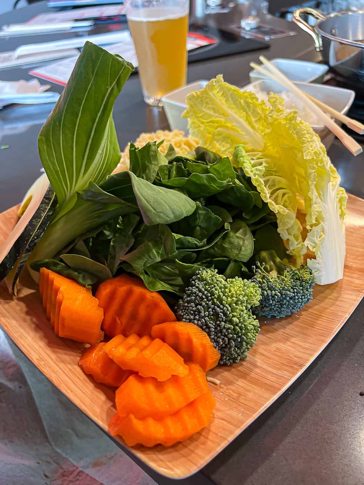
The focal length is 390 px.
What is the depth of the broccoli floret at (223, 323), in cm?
25.6
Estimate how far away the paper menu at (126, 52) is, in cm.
72.3
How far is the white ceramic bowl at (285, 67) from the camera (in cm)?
59.4
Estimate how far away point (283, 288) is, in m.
0.275
